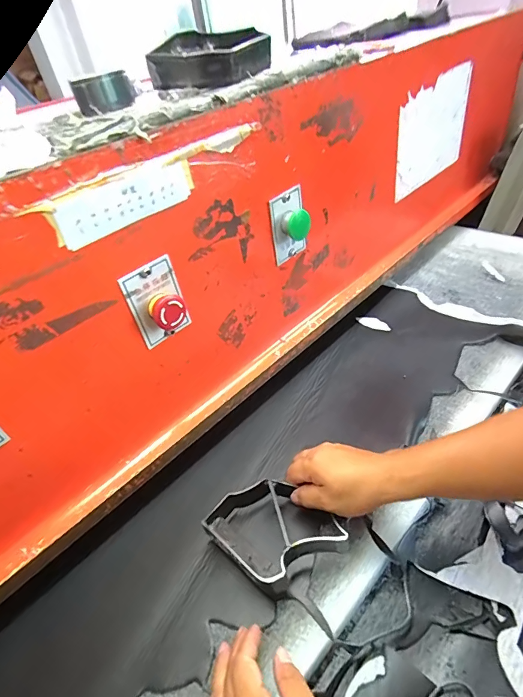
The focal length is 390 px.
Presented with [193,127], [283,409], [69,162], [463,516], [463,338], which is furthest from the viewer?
[463,338]

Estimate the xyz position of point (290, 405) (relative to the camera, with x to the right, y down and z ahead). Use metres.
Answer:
(0.044, 0.086, 0.586)

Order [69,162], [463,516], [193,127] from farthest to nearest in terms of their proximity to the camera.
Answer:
1. [463,516]
2. [193,127]
3. [69,162]

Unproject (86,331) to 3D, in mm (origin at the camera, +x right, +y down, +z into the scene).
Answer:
(-168, -16, 376)

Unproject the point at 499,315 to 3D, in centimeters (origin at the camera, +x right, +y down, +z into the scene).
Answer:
(40.9, -5.6, 67.1)

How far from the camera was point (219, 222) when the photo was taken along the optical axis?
1.435 feet

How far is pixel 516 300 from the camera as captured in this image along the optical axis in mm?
700

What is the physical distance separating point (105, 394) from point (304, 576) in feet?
0.952

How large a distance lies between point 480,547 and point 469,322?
38.4 cm

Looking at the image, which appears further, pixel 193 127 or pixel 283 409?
pixel 283 409

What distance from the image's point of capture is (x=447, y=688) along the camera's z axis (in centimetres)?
35.2

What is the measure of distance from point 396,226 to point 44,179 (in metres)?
0.743

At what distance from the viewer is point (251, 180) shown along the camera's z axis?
1.474 ft

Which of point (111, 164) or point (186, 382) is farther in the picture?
point (186, 382)

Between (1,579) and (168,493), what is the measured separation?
188mm

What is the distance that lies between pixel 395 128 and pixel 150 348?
20.11 inches

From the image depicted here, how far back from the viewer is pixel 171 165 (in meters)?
0.369

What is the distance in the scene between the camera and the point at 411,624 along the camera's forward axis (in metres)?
0.390

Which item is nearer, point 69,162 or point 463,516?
point 69,162

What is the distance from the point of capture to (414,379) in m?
0.600

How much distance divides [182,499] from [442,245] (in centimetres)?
76.7

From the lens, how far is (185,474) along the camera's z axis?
1.723ft

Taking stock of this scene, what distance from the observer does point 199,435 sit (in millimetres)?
516
